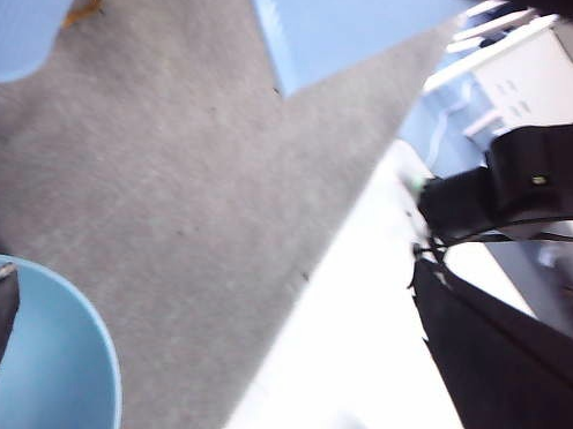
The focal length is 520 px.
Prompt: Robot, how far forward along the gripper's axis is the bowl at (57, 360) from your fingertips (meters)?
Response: 0.109 meters

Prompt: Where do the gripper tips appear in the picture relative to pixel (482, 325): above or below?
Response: above

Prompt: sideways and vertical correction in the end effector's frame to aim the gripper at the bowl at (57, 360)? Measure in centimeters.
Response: left: 8.2 centimeters; down: 12.2 centimeters

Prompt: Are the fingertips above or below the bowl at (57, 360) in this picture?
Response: above

